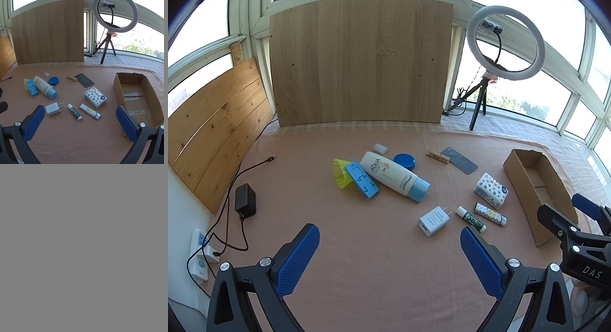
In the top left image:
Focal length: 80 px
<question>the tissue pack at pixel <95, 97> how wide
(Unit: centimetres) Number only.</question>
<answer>5.5</answer>
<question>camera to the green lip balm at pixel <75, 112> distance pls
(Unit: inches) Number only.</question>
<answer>11.0</answer>
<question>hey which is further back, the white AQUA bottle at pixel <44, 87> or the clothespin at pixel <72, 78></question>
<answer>clothespin</answer>
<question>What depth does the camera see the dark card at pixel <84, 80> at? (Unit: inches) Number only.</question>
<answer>16.1</answer>
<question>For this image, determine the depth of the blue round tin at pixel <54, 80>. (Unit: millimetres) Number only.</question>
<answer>393</answer>
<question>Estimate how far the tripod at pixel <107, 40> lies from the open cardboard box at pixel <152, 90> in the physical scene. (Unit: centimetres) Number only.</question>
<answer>38.4</answer>
